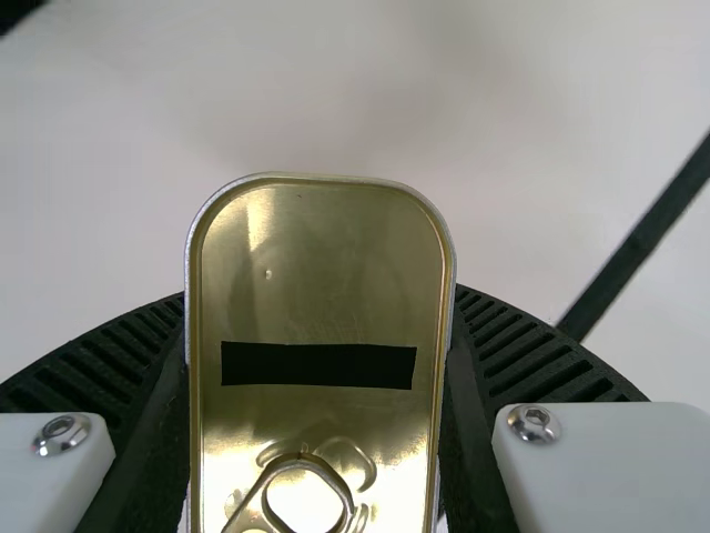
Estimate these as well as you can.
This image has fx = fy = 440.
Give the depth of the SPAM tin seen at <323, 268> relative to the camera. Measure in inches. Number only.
3.6
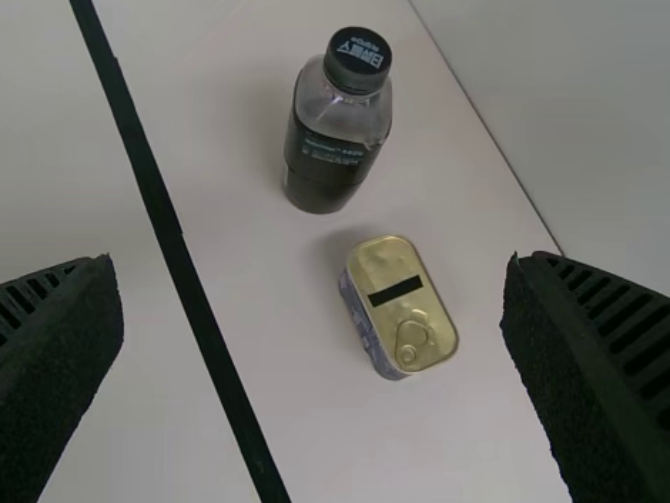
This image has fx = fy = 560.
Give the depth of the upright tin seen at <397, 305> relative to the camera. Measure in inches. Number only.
15.8
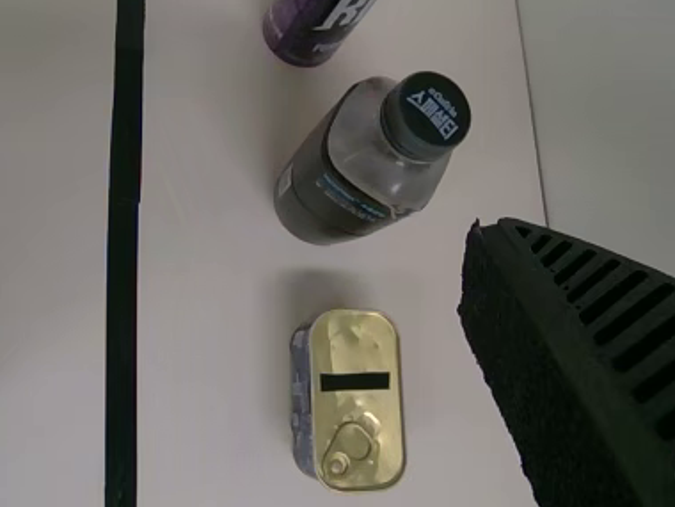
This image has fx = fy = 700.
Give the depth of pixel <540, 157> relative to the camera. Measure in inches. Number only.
21.7
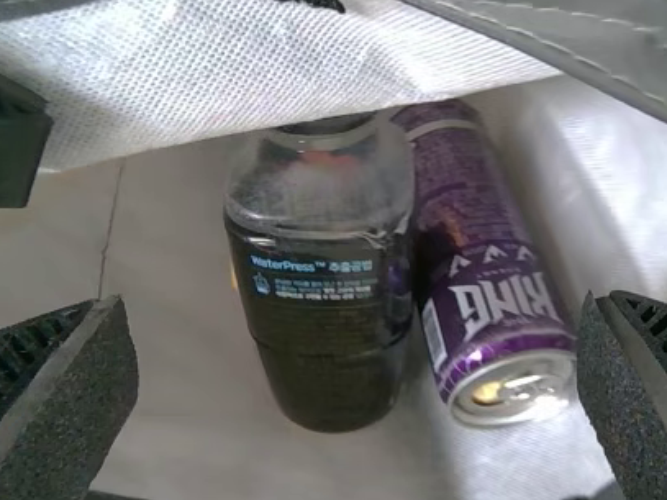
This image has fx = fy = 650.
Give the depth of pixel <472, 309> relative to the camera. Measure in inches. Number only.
9.0
